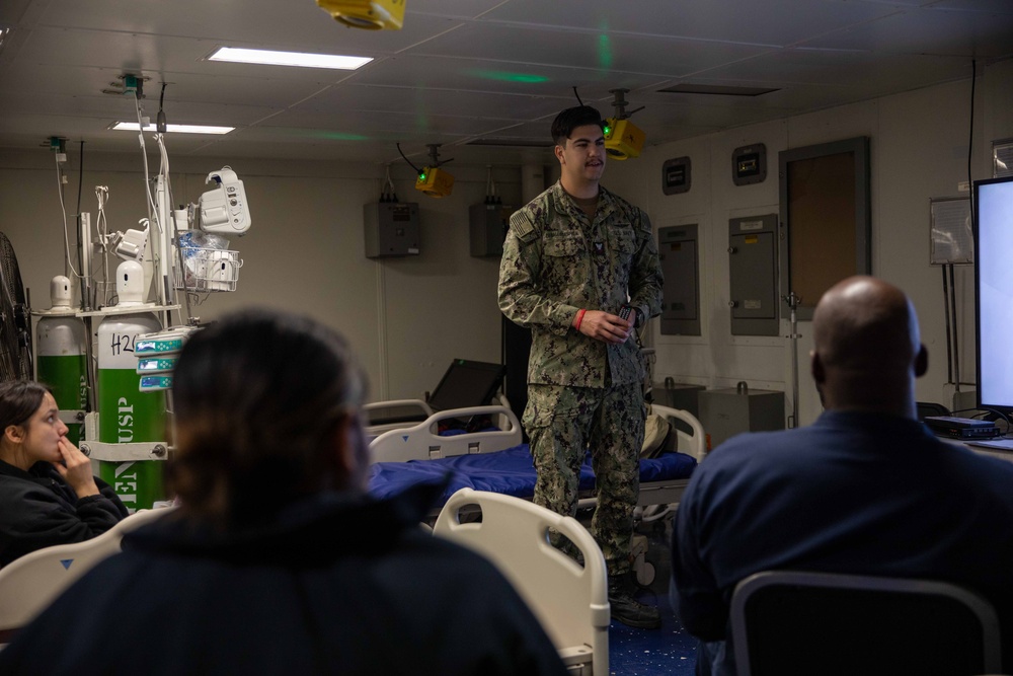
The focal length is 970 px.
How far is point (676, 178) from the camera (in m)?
6.953
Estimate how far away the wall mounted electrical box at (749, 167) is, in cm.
630.9
